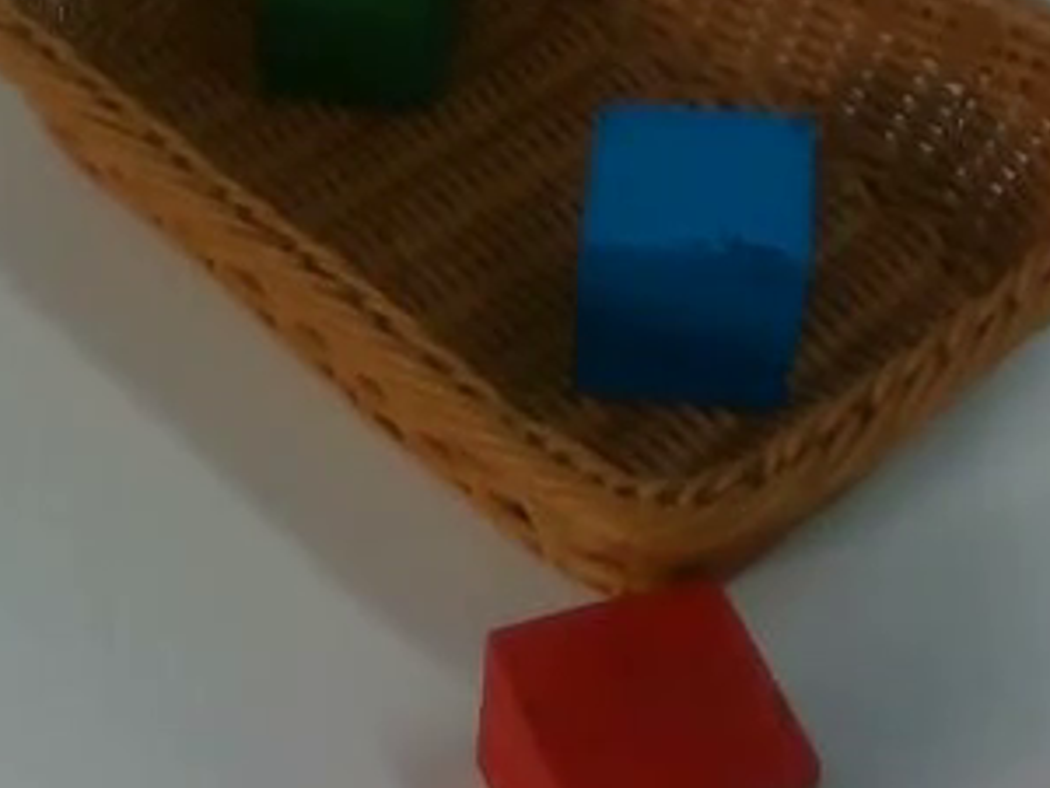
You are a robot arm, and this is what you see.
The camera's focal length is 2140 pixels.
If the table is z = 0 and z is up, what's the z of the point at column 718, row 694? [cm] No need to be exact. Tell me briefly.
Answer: Measured up from the table, the point at column 718, row 694 is at 5 centimeters.
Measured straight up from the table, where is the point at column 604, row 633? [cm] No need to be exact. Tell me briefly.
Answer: Measured up from the table, the point at column 604, row 633 is at 5 centimeters.
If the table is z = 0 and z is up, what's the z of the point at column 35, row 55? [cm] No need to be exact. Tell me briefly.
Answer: Measured up from the table, the point at column 35, row 55 is at 7 centimeters.
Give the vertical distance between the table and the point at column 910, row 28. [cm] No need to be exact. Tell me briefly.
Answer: Measured up from the table, the point at column 910, row 28 is at 5 centimeters.
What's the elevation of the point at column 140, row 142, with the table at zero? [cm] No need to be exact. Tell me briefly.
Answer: Relative to the table, the height of the point at column 140, row 142 is 6 centimeters.
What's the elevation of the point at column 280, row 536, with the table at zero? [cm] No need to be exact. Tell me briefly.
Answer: Relative to the table, the height of the point at column 280, row 536 is 0 centimeters.
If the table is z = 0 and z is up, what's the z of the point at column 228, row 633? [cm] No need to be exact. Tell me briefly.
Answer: Measured up from the table, the point at column 228, row 633 is at 0 centimeters.
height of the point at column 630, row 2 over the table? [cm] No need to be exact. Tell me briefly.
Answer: The point at column 630, row 2 is 2 centimeters above the table.
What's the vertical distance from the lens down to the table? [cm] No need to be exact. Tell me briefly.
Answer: The camera is 39 centimeters above the table.
